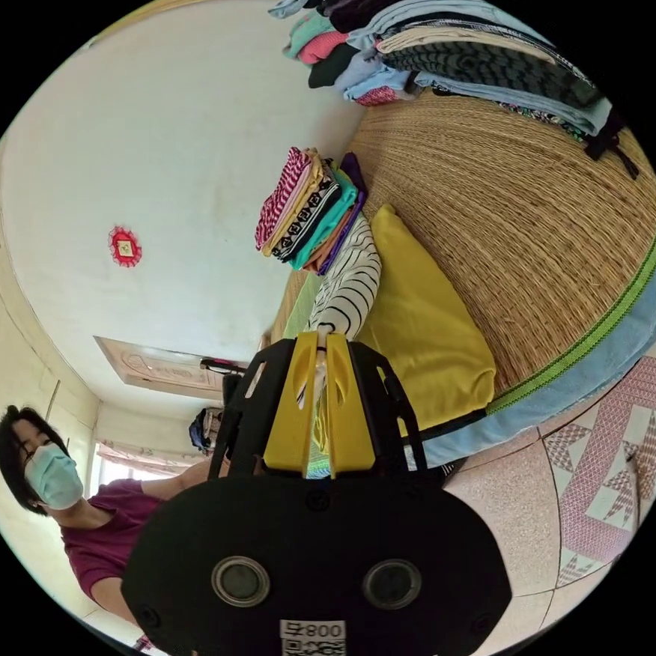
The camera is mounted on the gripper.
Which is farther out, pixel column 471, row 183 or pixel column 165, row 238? pixel column 165, row 238
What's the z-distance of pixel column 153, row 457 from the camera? 2.47 m
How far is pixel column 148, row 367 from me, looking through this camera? 2.05 m
